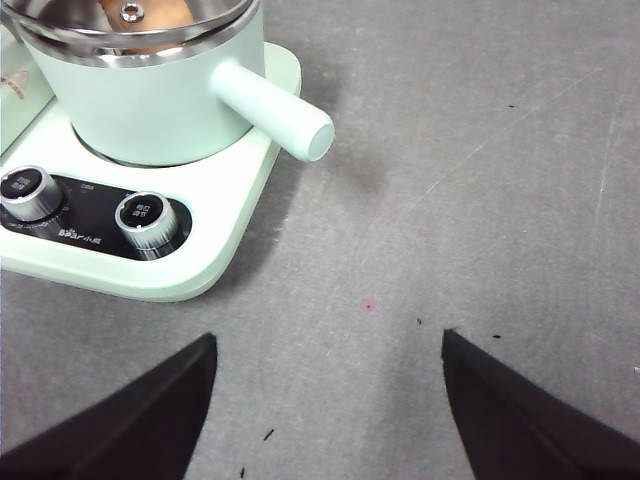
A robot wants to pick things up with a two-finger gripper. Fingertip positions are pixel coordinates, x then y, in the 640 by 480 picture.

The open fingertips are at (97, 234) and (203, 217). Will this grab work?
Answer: Yes

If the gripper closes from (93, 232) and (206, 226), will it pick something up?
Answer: Yes

